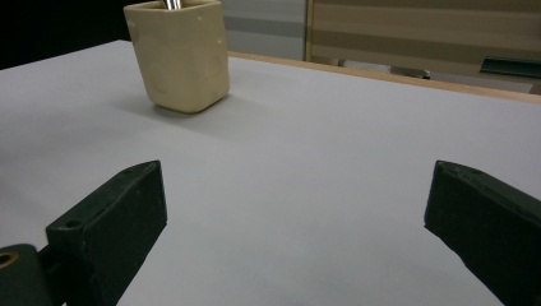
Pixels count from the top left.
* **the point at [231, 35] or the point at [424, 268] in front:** the point at [424, 268]
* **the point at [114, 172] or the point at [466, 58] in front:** the point at [114, 172]
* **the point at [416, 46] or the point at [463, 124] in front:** the point at [463, 124]
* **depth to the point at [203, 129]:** 29.1 cm
